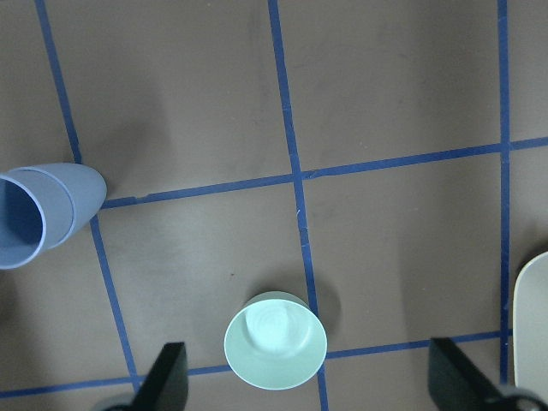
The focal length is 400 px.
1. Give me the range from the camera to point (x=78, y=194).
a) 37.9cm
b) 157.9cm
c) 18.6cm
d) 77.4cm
a)
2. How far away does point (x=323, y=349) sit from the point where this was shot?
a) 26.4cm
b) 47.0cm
b)
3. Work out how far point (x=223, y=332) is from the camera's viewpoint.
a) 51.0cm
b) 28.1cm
a)
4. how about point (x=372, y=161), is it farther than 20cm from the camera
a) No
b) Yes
b)
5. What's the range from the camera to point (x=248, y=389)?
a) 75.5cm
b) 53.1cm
b)
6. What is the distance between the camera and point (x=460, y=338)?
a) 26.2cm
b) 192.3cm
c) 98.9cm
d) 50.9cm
d)
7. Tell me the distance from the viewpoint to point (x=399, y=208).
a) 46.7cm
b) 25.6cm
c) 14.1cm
a)
